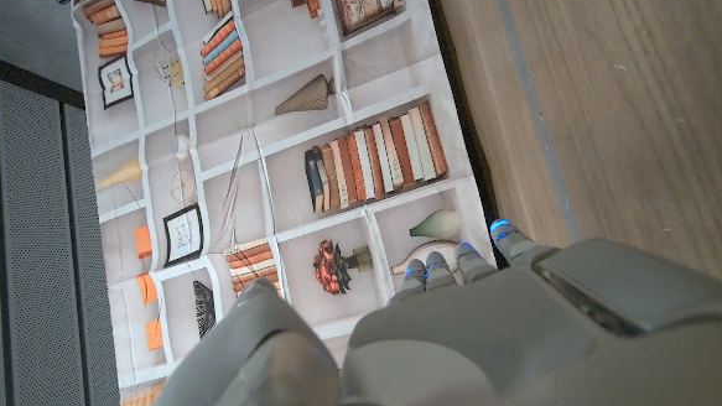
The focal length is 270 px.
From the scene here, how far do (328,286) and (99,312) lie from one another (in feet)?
4.071

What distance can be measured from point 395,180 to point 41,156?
1488 mm

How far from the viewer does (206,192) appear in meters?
0.596

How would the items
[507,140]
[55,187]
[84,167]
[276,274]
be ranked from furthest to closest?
[84,167] > [55,187] > [276,274] > [507,140]

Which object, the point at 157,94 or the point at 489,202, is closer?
the point at 489,202

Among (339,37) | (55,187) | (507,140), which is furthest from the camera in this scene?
(55,187)

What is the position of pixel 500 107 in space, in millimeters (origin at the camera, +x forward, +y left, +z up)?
(335, -170, 106)

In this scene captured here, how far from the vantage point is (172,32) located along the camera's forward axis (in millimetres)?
678

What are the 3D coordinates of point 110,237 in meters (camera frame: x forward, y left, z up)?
(0.649, 0.579, -0.074)

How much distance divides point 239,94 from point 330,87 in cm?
21.3

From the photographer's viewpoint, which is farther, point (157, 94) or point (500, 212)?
point (157, 94)

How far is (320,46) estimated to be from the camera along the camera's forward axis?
584mm

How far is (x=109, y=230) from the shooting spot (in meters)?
0.652

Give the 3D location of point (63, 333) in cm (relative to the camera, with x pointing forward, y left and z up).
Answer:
(103.8, 111.3, -45.3)

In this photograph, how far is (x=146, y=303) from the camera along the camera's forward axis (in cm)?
60.2

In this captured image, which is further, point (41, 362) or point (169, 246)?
point (41, 362)

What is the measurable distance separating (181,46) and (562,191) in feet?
2.628

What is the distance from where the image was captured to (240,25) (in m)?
0.630

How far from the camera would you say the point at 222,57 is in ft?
2.103

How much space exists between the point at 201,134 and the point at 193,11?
27.4 centimetres

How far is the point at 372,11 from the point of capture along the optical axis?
55.9 centimetres

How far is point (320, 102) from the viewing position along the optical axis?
549 millimetres

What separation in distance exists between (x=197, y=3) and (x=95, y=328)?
1227 millimetres
